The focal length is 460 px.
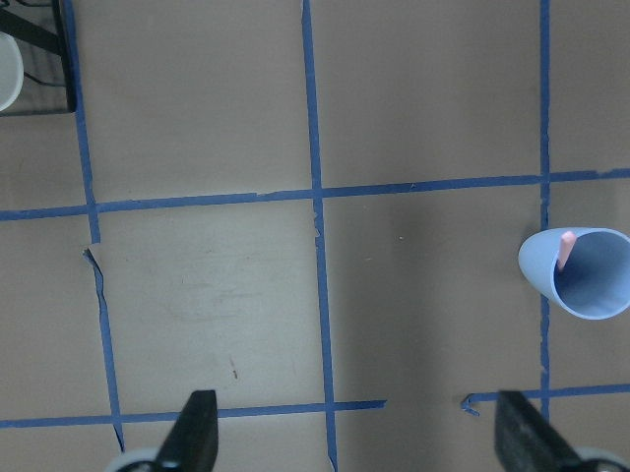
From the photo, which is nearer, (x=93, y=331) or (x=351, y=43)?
(x=351, y=43)

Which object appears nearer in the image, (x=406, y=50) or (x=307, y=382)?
(x=406, y=50)

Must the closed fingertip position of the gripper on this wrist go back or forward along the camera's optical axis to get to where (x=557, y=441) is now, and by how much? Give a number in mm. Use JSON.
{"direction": "back", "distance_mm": 47}

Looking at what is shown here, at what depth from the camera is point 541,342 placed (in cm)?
50.0

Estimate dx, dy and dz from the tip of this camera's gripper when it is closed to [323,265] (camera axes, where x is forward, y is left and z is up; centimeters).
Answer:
(33.1, 0.6, 2.7)

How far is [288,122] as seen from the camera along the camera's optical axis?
474mm

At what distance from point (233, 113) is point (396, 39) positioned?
0.597ft

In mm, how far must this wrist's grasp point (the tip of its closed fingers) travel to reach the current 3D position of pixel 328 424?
383

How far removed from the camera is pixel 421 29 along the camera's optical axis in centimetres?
46.2

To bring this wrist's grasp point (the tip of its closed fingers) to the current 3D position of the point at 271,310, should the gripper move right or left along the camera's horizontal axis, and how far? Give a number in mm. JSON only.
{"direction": "left", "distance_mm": 63}

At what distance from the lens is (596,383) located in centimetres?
50.6

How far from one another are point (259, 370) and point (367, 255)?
175mm

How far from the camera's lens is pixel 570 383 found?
19.91 inches

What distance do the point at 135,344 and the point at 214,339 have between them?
8.7 cm

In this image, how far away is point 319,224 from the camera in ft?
1.595

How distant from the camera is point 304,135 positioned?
0.475 meters

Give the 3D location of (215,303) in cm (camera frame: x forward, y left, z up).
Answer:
(49.6, 11.2, -7.1)

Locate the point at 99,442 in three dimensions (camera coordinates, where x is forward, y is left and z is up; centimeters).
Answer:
(51.5, 24.6, -23.1)

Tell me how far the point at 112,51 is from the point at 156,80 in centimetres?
5.2

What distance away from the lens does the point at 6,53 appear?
38.0 centimetres

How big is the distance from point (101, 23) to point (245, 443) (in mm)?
475

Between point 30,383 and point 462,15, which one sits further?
point 30,383

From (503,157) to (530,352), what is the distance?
21.5 cm

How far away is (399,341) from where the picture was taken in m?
0.501

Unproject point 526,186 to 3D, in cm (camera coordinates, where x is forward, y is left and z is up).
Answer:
(48.1, -21.9, 5.4)
